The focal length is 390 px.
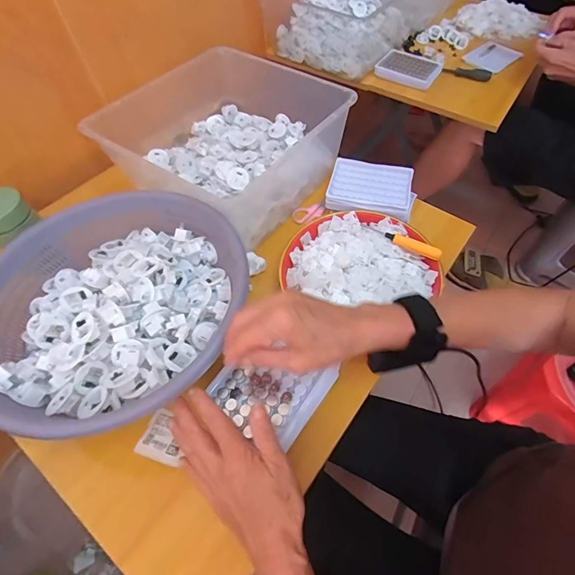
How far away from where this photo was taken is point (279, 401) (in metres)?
0.398

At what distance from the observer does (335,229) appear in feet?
1.853

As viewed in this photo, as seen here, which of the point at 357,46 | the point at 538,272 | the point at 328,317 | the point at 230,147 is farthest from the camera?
the point at 538,272

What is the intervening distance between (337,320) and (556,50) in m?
0.795

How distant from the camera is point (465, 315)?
0.348 metres

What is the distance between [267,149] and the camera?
60.3 centimetres

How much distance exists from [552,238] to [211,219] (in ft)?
3.320

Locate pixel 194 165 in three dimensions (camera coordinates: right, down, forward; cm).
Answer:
(-14.2, -19.1, 59.7)

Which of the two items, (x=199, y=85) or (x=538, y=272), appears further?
(x=538, y=272)

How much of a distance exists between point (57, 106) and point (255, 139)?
309mm

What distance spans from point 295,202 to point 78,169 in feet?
1.304

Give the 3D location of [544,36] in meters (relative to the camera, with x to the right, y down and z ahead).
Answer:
(0.536, -0.525, 0.716)

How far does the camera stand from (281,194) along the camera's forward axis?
0.598 metres

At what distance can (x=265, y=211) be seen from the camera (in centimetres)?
56.6

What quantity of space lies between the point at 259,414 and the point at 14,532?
83.2 centimetres

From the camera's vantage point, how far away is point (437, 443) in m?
0.527

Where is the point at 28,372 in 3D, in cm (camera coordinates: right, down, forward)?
(-25.8, 8.3, 42.6)

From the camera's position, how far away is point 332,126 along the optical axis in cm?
60.1

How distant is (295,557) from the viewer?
310 mm

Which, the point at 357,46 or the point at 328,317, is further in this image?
the point at 357,46

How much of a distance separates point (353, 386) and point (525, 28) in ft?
3.557

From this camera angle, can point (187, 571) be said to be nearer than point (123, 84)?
Yes

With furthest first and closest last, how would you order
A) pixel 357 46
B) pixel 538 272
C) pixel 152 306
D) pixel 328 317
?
pixel 538 272 → pixel 357 46 → pixel 152 306 → pixel 328 317
